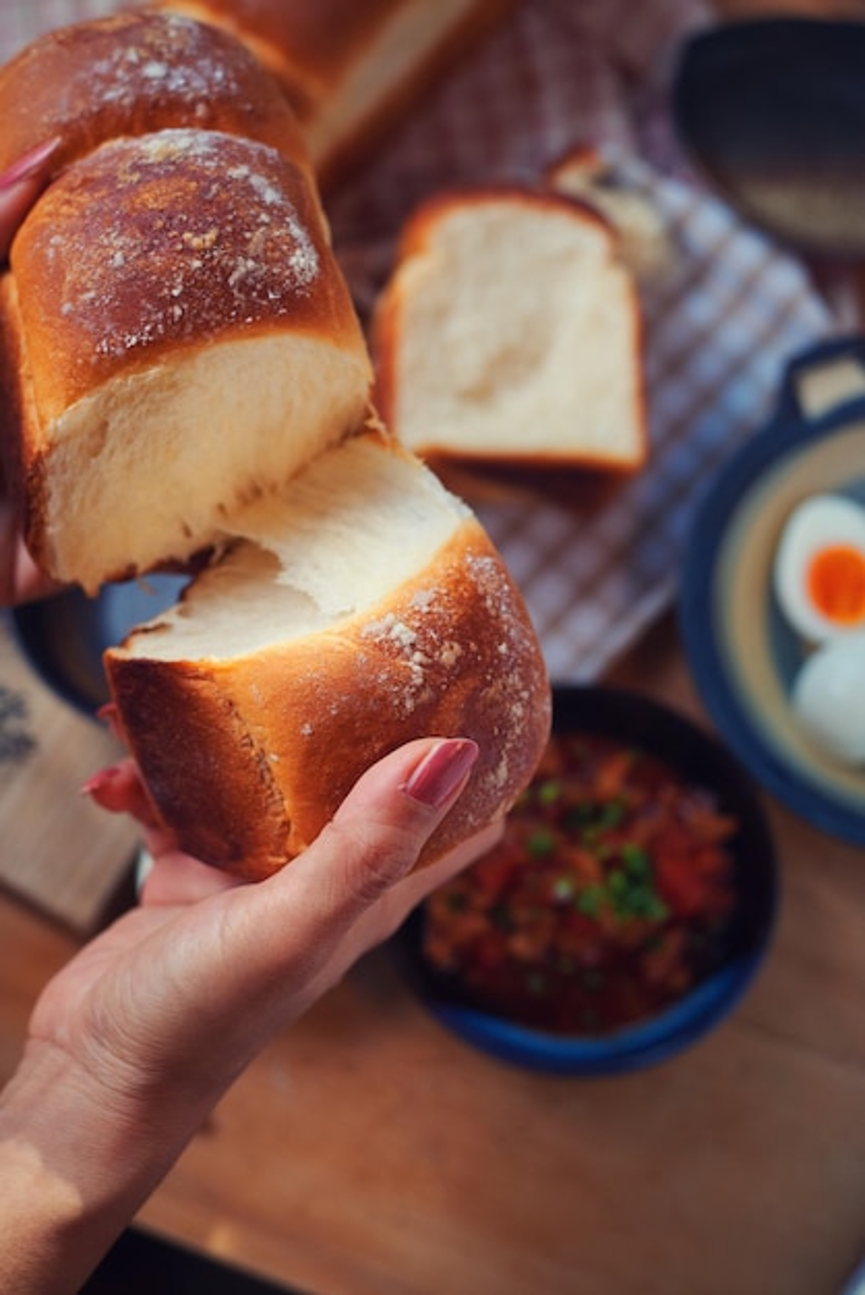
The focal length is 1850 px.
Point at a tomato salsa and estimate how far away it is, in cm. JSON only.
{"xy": [588, 896], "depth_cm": 68.3}
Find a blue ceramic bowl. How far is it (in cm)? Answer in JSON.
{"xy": [741, 934], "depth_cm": 68.0}
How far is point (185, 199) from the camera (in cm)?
48.7
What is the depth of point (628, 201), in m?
0.775
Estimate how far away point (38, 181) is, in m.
0.508
